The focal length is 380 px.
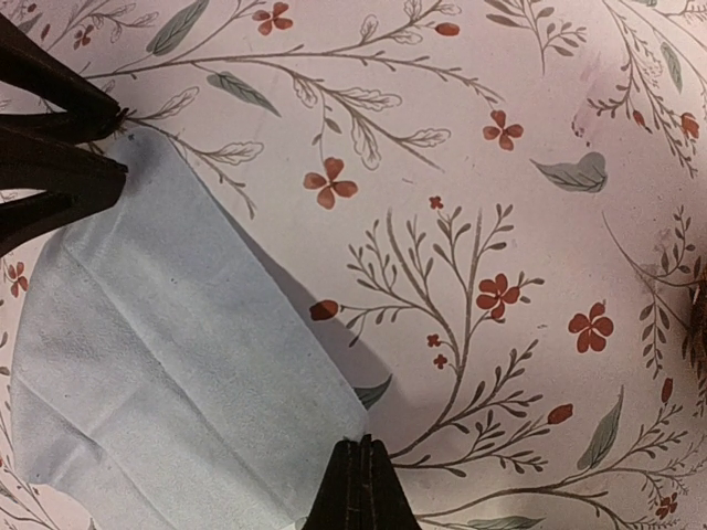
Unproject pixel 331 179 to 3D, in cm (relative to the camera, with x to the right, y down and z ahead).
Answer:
(-0.7, -2.4, 10.6)

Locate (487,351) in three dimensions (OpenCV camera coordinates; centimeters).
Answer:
(3.9, 2.6, 10.4)

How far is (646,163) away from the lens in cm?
10.2

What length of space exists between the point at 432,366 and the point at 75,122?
0.14m

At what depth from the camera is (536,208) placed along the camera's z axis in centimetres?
10.3

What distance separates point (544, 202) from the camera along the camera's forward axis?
10.3 cm

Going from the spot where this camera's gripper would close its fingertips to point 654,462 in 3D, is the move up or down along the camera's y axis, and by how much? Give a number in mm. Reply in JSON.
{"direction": "down", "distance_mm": 26}

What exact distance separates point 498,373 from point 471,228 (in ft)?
0.14

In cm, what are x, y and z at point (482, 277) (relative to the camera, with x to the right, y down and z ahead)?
(3.6, 0.4, 10.4)

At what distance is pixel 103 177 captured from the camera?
87mm

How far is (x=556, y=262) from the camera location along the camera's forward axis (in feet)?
0.34

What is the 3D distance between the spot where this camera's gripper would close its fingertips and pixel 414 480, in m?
0.03

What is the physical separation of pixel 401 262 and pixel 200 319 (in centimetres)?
6.1

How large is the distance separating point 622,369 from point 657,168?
72mm

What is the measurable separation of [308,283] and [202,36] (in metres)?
0.09

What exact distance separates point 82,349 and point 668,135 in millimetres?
225

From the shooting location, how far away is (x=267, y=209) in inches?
4.18

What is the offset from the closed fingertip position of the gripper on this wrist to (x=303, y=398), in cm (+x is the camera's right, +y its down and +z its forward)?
(-1.6, -1.3, 1.1)

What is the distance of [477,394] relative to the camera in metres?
0.10

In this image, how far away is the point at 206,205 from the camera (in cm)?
10.7

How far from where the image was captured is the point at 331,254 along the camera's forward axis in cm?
10.6

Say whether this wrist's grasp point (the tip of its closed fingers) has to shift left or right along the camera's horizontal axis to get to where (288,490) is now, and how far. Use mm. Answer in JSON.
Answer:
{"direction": "left", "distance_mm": 23}
